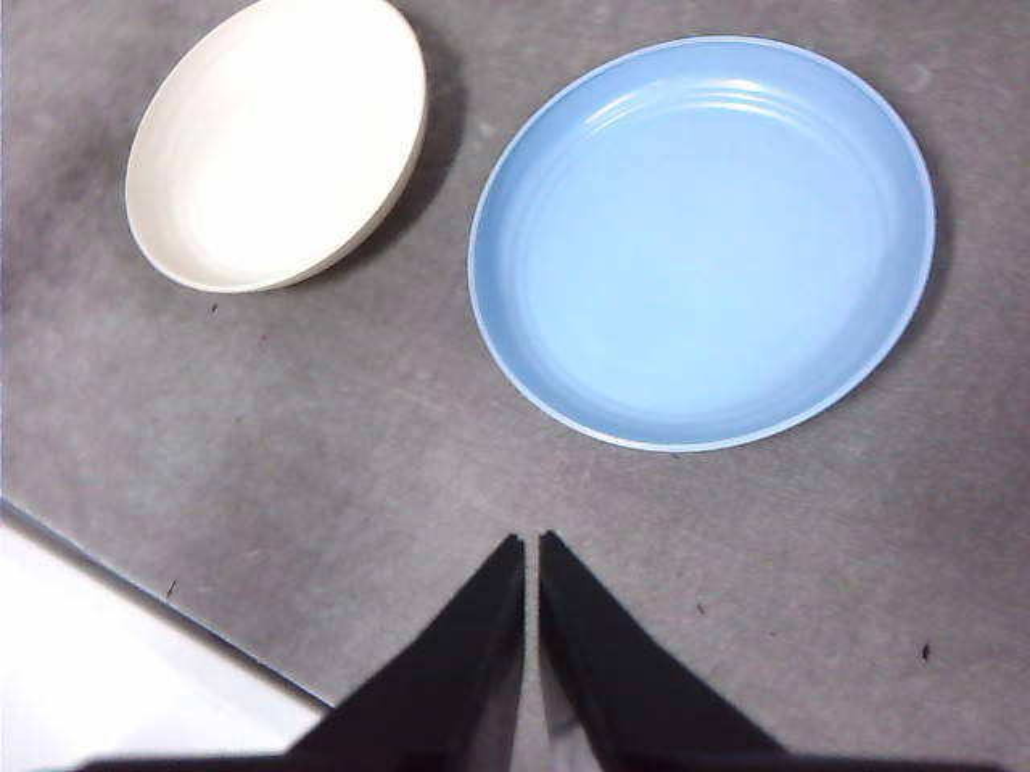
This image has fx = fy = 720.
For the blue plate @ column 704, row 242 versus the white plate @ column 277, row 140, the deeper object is the white plate.
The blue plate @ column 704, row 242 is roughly 201 millimetres across.
